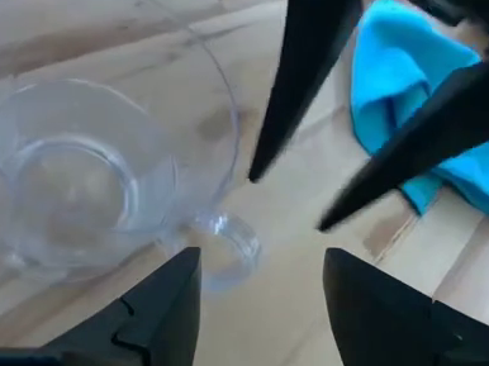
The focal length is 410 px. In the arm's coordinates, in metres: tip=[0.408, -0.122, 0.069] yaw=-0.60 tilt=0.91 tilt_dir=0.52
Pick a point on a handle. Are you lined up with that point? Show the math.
Handle: pixel (219, 224)
Going straight down, the gripper lands at: (157, 315)
Error right in the image ~ 0.029 m
Error up in the image ~ 0.048 m
Image right, in the arm's axes = (cos(yaw), sin(yaw)) = (cos(-0.60), sin(-0.60)) = (0.825, -0.565)
Image up, in the arm's axes = (-sin(yaw), cos(yaw)) = (0.565, 0.825)
Move = error right * image right + error up * image up = 0.029 * (0.825, -0.565) + 0.048 * (0.565, 0.825) = (0.051, 0.023) m
Goal = tip + move = (0.408, -0.122) + (0.051, 0.023) = (0.459, -0.099) m
Length of the move = sqrt(0.051**2 + 0.023**2) = 0.056 m
Lined up (within 0.02 m)? 0.056 >= 0.02, so no
